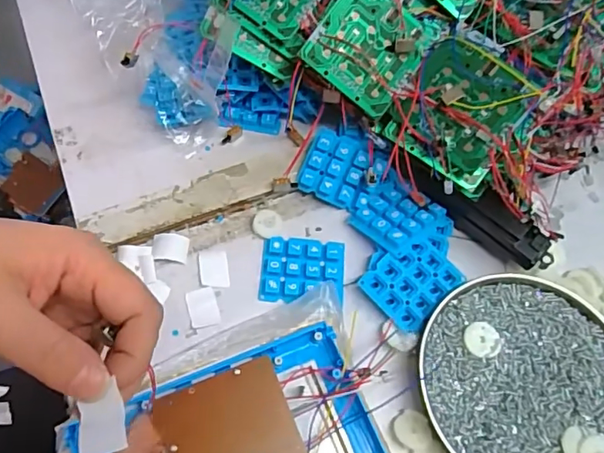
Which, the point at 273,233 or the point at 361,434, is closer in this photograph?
the point at 361,434

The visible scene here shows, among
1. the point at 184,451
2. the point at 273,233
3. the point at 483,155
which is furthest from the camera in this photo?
the point at 273,233

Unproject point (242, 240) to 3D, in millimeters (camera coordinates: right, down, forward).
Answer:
(-45, 10, 390)

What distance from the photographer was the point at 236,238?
0.390m

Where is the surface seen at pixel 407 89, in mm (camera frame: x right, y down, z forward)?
(72, -94, 364)

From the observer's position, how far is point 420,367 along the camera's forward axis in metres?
0.355

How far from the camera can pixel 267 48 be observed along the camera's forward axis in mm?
364

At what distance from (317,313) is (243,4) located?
0.215 metres

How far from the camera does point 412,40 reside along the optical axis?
35.0cm

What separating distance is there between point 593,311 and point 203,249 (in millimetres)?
270

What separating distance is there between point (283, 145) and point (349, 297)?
12.7 centimetres

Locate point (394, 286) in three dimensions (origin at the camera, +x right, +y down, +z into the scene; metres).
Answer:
(0.062, 0.041, 0.371)

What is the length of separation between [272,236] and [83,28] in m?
0.251

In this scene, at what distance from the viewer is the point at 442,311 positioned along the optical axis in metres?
0.366

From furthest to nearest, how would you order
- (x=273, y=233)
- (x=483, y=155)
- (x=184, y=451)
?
(x=273, y=233), (x=483, y=155), (x=184, y=451)

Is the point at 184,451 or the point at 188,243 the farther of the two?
the point at 188,243

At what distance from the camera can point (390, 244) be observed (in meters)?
0.376

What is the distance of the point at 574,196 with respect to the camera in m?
0.424

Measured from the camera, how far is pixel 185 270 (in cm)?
37.5

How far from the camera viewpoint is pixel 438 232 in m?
0.393

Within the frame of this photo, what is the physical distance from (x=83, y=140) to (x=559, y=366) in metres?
0.375

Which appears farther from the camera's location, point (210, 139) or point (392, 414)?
point (210, 139)

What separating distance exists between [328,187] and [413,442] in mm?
179
